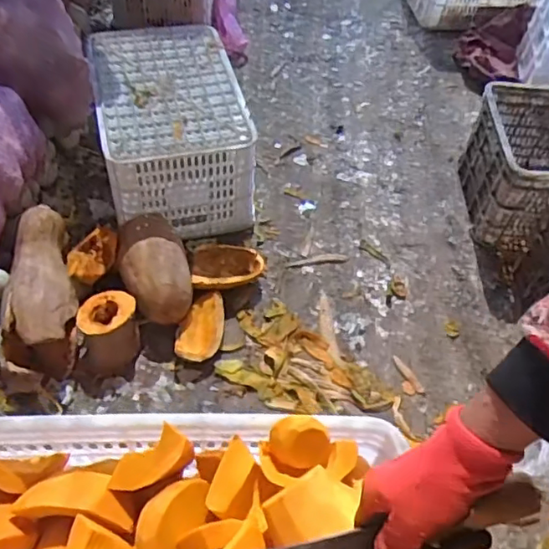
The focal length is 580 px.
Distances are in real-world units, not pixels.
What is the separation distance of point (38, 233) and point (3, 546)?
0.728m

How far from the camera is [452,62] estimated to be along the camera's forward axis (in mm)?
1862

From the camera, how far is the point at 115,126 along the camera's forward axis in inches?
47.73

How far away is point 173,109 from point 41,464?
2.844 feet

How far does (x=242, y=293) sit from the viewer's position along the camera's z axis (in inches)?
52.30

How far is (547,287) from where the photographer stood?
4.299 feet

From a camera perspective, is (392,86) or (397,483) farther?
(392,86)

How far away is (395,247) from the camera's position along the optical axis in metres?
1.474

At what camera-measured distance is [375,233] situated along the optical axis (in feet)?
4.898

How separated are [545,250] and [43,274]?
1.086 meters

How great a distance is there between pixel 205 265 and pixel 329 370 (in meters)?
0.373

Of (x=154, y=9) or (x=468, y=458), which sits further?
(x=154, y=9)

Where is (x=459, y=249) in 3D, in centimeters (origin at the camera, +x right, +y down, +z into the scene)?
(47.5, -6.3, 148.3)

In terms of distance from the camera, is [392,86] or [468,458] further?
[392,86]

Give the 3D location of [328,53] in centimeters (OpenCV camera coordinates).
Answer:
(17.5, -71.3, 187.3)

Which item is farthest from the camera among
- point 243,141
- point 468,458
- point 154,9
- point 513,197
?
point 154,9

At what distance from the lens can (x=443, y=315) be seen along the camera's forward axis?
4.483ft

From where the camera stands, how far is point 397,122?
5.712 ft

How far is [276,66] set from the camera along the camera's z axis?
179.8 cm

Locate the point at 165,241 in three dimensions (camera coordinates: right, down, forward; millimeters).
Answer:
(-231, -70, 1227)

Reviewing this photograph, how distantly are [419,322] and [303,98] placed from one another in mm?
792

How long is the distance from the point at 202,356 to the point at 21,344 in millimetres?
348

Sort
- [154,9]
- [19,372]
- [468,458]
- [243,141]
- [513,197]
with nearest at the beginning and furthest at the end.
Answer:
[468,458]
[19,372]
[243,141]
[513,197]
[154,9]
